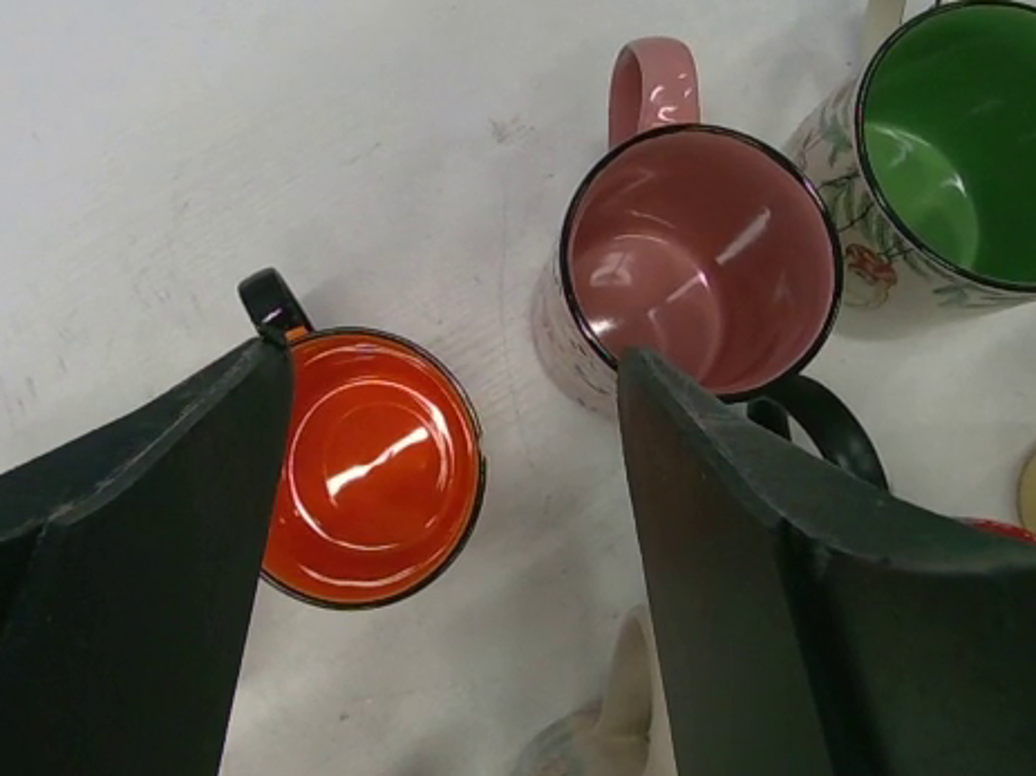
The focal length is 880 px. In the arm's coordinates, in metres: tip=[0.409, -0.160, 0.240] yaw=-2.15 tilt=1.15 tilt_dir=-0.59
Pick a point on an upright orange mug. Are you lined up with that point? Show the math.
Upright orange mug: at (368, 472)
Going straight down, the gripper lands at: (457, 428)
Offset right in the image ≈ -0.037 m
Offset up in the image ≈ -0.012 m
Image right, in the arm's axes = (cos(yaw), sin(yaw)) = (cos(-2.15), sin(-2.15)) = (-0.547, -0.837)
Image up, in the arm's axes = (-sin(yaw), cos(yaw)) = (0.837, -0.547)
Move = offset right × image right + offset up × image up = -0.037 × (-0.547, -0.837) + (-0.012) × (0.837, -0.547) = (0.010, 0.038) m
Target = tip + move = (0.409, -0.160) + (0.010, 0.038) = (0.419, -0.122) m
Distance to move = √(0.010² + 0.038²) = 0.039 m
Lined up (within 0.02 m)? 0.039 ≥ 0.02, so no
